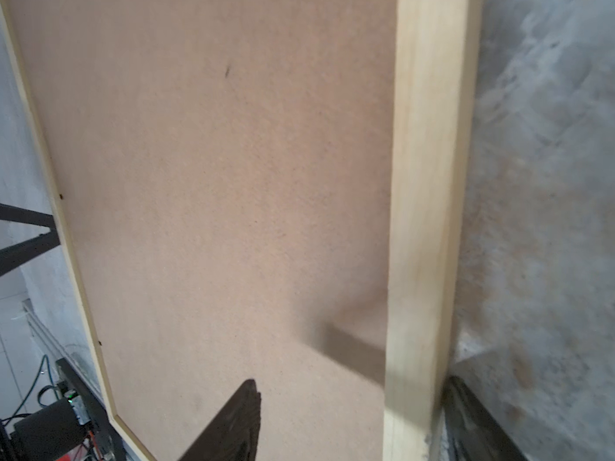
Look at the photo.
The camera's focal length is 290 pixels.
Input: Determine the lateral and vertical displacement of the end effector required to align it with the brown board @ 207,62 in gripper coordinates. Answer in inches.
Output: 2.1 in left and 3.5 in up
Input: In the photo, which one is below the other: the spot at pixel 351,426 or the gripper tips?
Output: the spot at pixel 351,426
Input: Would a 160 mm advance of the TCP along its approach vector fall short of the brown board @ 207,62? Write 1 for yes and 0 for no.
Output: 0
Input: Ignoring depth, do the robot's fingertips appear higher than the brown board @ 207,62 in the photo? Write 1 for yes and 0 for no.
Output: 0
